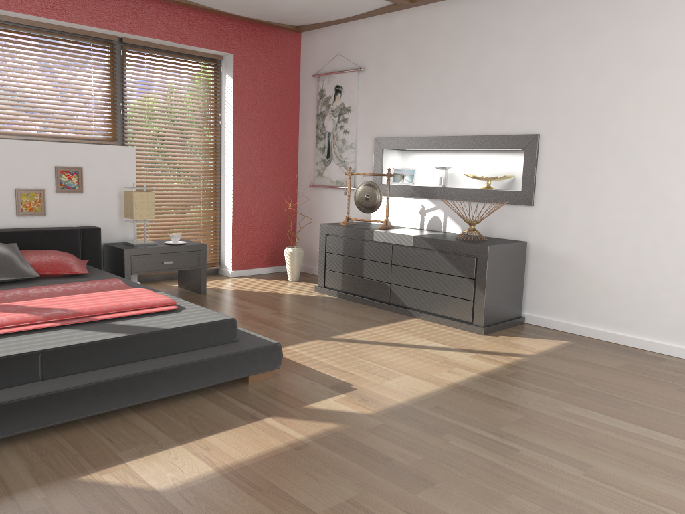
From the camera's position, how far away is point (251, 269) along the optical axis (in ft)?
19.4

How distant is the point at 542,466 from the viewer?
7.23 feet

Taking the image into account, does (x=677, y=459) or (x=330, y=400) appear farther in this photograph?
(x=330, y=400)

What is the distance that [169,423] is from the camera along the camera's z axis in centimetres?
245

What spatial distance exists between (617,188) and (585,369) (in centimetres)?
125

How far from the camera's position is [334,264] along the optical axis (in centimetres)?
505

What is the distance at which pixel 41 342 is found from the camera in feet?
8.11

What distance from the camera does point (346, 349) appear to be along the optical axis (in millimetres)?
3578

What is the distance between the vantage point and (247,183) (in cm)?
578

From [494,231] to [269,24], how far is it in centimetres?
279

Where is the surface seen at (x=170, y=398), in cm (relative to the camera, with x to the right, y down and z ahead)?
(-79, 65, 272)

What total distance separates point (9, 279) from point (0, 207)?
939mm

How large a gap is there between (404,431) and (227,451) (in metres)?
0.73

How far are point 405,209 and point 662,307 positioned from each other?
2.18 metres

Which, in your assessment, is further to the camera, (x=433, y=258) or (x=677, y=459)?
(x=433, y=258)

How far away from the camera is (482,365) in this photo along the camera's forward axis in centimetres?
335

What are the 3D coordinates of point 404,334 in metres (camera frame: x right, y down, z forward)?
(0.41, 0.52, 3.94)

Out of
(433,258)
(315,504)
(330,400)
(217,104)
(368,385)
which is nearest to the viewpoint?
(315,504)

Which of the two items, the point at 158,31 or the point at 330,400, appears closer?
the point at 330,400

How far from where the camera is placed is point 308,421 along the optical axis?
252 cm

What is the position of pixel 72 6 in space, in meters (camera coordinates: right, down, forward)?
(-2.05, -1.90, 4.50)

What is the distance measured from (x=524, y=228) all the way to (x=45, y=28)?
13.0ft

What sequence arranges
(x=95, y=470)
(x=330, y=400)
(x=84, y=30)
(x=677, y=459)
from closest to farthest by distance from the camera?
(x=95, y=470) < (x=677, y=459) < (x=330, y=400) < (x=84, y=30)
